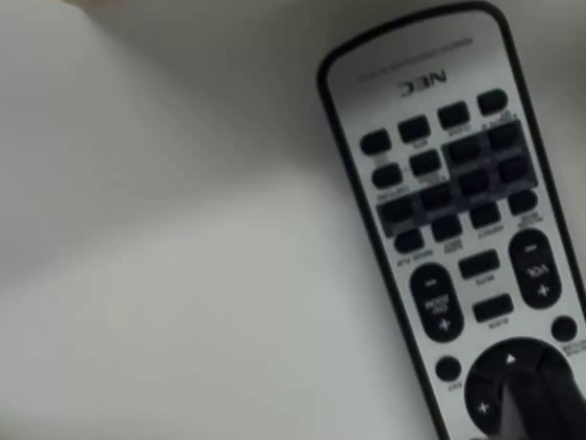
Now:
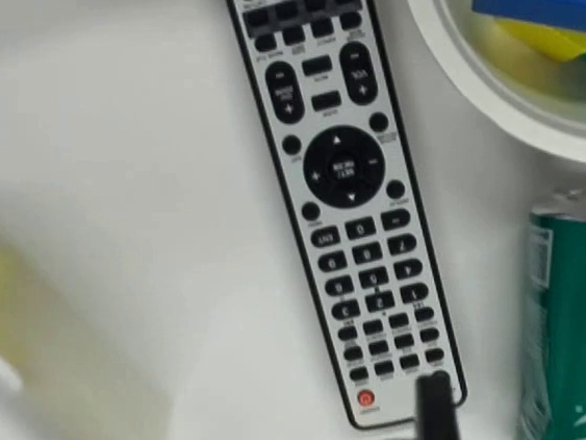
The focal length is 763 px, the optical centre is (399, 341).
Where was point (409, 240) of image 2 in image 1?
out of view
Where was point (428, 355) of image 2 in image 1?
out of view
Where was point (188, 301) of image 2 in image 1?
out of view
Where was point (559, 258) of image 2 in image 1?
out of view
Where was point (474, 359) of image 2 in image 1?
out of view
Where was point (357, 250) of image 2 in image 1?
out of view
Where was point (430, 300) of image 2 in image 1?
out of view
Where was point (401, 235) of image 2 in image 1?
out of view
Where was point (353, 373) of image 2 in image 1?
out of view
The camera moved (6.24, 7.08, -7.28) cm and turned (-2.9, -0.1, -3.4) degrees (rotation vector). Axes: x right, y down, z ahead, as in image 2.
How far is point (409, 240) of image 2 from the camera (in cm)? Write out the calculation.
Match in image 1: out of view, so can't triangulate
Depth ≈ 29.1 cm
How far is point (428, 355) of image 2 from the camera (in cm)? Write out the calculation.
Match in image 1: out of view, so can't triangulate
Depth ≈ 30.5 cm
